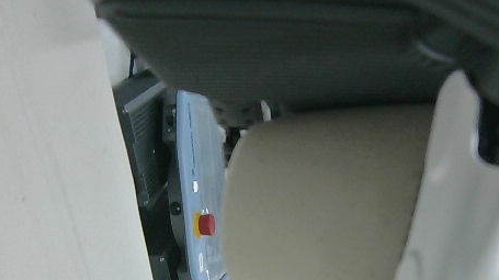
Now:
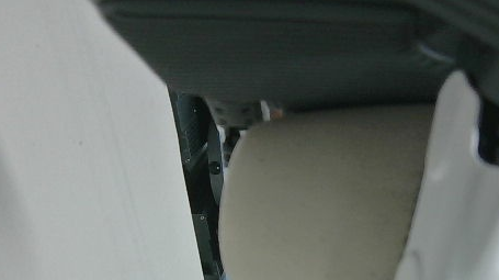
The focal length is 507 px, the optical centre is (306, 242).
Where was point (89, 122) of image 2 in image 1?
[31, 173]
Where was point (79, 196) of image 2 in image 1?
[19, 252]
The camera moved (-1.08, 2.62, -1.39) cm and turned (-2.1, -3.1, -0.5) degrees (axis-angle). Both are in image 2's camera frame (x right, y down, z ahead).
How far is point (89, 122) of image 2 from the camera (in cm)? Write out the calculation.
Match in image 1: (31, 173)
Lens distortion: small
Without the rotation = (31, 173) rotated by (2.1, 3.1, 0.5) degrees = (65, 154)
Disparity in y = 154 - 122 = 32 px
Pixels from centre = 154 - 242 = -88 px
Depth = (focal length · move down - pixels from centre · move ahead) / disparity = (507 · 2.62 - (-88) · (-1.39)) / 32 = (1328.34 - 122.32) / 32 = 1206.02 / 32 = 37.7 cm
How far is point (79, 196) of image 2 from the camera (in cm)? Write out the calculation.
Match in image 1: (19, 252)
Lens distortion: small
Without the rotation = (19, 252) rotated by (2.1, 3.1, 0.5) degrees = (54, 231)
Disparity in y = 231 - 196 = 35 px
Pixels from centre = 231 - 242 = -11 px
Depth = (focal length · move down - pixels from centre · move ahead) / disparity = (507 · 2.62 - (-11) · (-1.39)) / 35 = (1328.34 - 15.29) / 35 = 1313.05 / 35 = 37.5 cm
